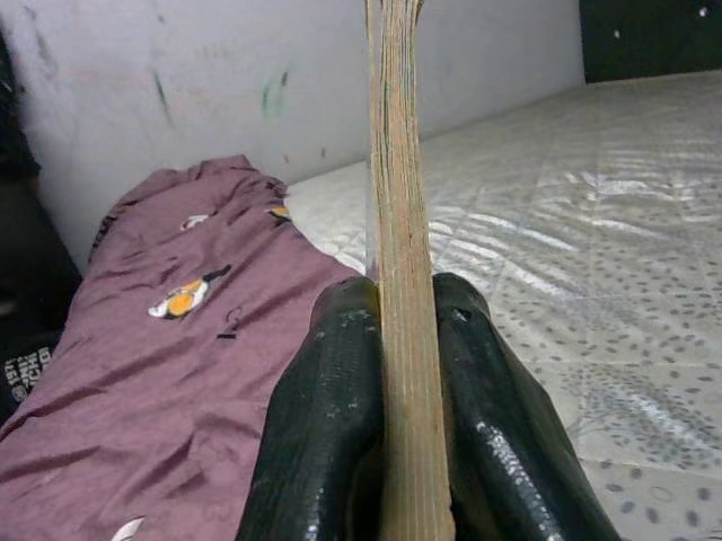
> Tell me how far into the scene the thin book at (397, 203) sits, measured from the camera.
8.4 cm, roughly.
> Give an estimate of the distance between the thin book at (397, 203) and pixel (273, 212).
~87.4 cm
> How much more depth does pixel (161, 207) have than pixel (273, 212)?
Something like 20.5 cm.
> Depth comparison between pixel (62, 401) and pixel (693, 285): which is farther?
Looks like pixel (62, 401).
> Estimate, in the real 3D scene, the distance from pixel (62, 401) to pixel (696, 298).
My estimate is 63.2 cm.
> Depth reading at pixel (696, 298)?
The camera is 39.3 cm from pixel (696, 298).
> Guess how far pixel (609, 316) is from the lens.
40.3 cm or so.
